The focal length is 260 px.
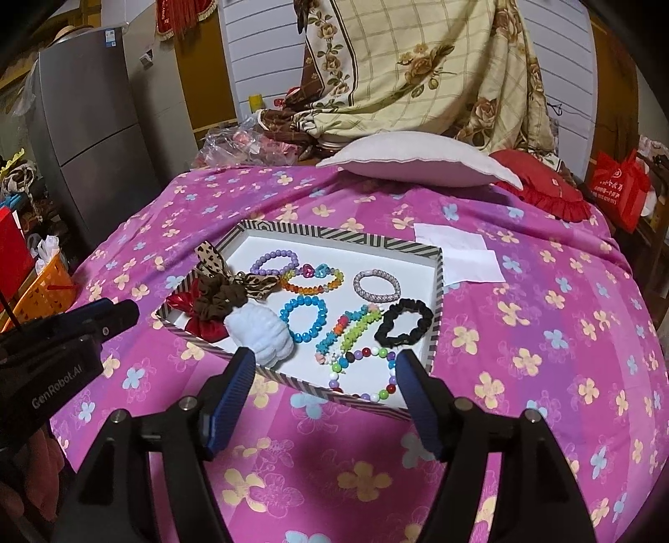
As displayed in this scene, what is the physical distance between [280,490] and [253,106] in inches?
52.52

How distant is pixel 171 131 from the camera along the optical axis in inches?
48.46

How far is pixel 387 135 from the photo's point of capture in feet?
1.60

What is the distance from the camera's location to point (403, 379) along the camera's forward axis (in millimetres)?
103

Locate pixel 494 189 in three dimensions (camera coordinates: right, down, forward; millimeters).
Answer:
(430, -242, 502)

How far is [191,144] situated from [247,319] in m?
1.56

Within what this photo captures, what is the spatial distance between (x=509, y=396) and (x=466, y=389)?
0.06m

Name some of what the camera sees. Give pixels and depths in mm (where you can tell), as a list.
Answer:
- brown scrunchie (220,298): 308 mm
- purple bead bracelet (273,261)
- grey fridge (95,138)
- red cushion (543,183)
- black scrunchie (403,322): 286 mm
- pale pillow (418,161): 425 mm

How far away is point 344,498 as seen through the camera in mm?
162

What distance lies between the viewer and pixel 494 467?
152mm

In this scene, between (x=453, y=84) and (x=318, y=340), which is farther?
(x=453, y=84)

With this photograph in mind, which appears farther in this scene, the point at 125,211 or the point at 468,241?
the point at 125,211

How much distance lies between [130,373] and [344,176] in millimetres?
596

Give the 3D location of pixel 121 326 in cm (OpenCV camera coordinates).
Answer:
(-12.9, 2.6, 12.6)

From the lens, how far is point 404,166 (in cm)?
44.2

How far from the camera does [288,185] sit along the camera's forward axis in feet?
1.99

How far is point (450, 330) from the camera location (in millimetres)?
271

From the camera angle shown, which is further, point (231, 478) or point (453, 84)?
point (453, 84)
